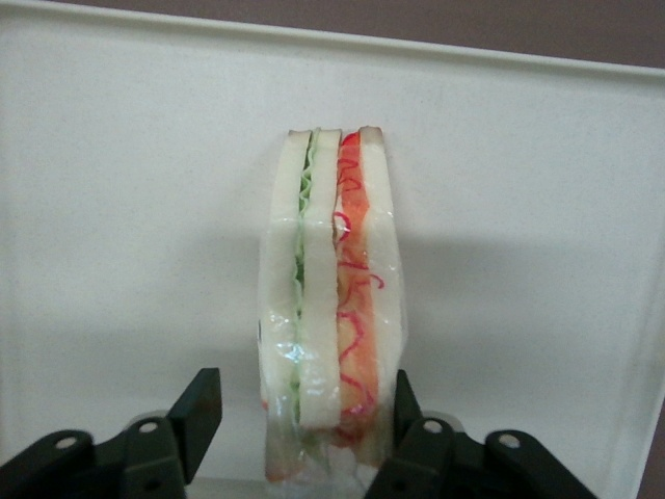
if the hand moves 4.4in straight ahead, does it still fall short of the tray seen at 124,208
No.
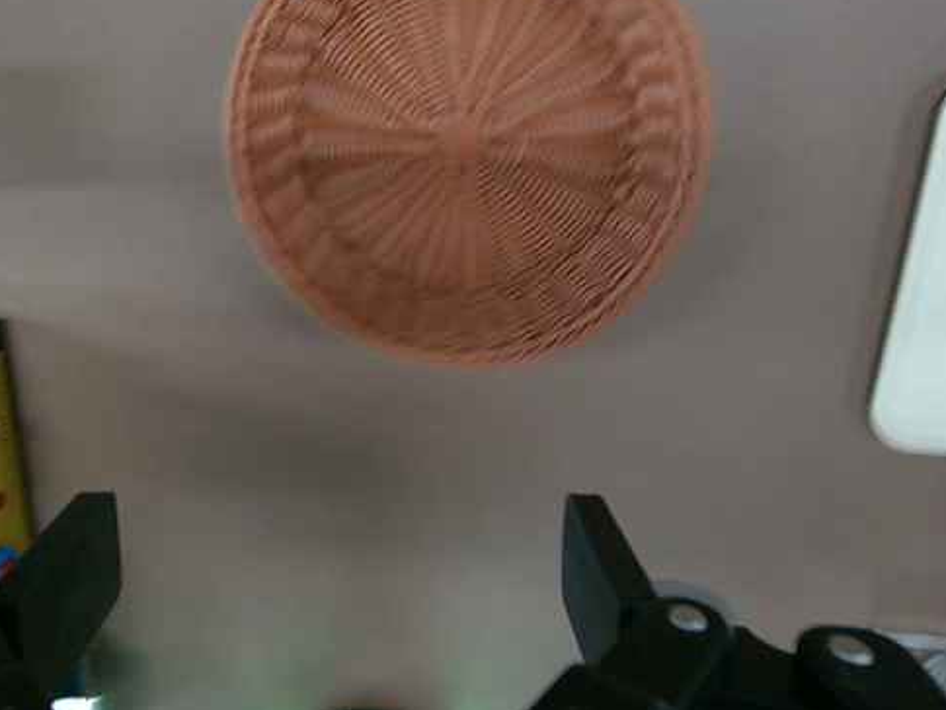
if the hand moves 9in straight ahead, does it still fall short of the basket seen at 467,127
Yes.
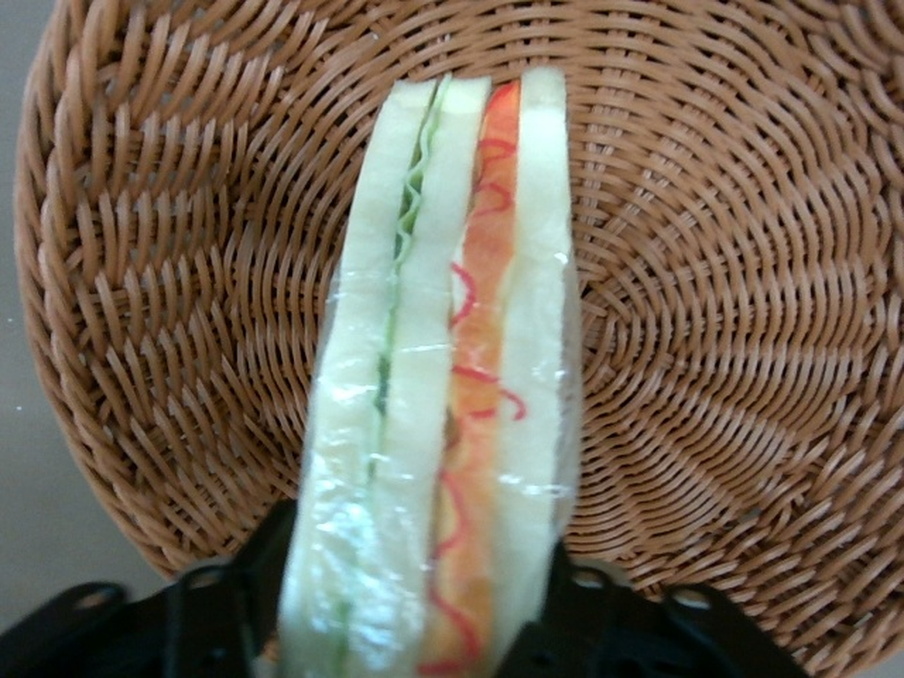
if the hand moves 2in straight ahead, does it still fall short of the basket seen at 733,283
No.
